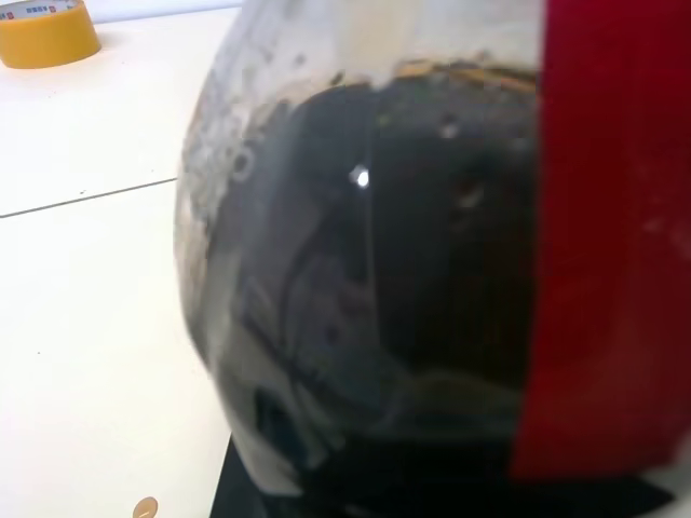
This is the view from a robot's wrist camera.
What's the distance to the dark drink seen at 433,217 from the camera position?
9.6 cm
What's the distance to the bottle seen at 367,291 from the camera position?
7.8 cm
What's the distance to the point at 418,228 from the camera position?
9.3 cm
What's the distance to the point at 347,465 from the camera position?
7.5 cm
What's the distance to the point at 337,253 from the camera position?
8.1 cm
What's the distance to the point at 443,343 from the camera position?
7.8 cm
